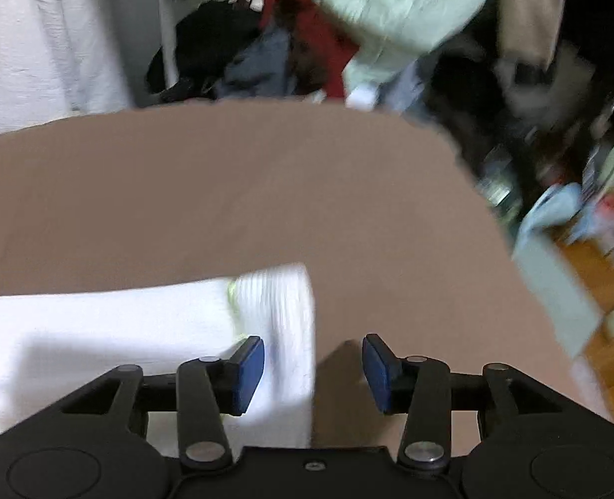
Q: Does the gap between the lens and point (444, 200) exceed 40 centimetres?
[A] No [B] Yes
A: A
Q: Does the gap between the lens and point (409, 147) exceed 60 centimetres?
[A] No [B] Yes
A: A
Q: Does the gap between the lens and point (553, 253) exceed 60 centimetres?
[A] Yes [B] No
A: A
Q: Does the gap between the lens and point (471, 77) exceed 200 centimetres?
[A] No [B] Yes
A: A
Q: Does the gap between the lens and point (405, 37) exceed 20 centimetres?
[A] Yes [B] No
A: A
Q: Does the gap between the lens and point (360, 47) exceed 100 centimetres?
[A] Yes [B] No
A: B
